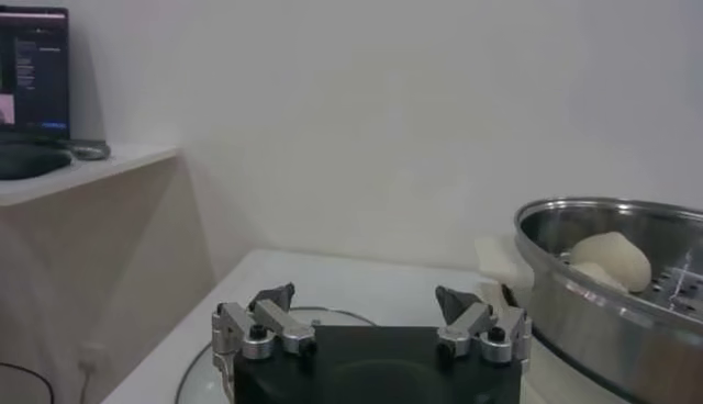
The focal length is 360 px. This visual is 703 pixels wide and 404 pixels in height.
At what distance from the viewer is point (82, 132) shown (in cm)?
78.4

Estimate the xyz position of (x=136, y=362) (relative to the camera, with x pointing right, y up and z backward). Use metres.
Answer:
(-0.589, -0.433, -0.975)

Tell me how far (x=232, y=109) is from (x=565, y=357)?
2.169 feet

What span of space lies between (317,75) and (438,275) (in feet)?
1.411

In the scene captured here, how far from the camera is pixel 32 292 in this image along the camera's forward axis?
95.6cm

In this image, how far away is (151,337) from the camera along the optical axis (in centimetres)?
93.5

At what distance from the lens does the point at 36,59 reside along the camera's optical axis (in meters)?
0.714

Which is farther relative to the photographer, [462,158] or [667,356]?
[462,158]

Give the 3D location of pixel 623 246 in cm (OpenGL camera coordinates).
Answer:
(28.3, -4.5, -37.4)

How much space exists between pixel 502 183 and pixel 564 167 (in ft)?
0.341

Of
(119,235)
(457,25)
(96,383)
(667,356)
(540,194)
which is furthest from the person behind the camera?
(96,383)

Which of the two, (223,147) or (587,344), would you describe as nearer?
(587,344)

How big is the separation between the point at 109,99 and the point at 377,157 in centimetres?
57.5

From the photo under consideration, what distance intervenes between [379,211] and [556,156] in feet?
1.076

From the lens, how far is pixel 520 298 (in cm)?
32.1

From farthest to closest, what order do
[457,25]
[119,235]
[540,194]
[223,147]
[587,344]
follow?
[119,235], [223,147], [540,194], [457,25], [587,344]

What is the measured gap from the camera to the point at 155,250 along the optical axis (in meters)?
0.843

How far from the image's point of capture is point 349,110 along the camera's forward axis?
66.5cm

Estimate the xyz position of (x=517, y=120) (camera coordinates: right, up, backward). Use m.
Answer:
(0.283, 0.143, -0.617)

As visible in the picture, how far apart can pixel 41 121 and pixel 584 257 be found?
979 millimetres

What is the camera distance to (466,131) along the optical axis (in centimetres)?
63.8

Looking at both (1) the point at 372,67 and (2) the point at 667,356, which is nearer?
(2) the point at 667,356

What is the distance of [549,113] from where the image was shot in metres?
0.604
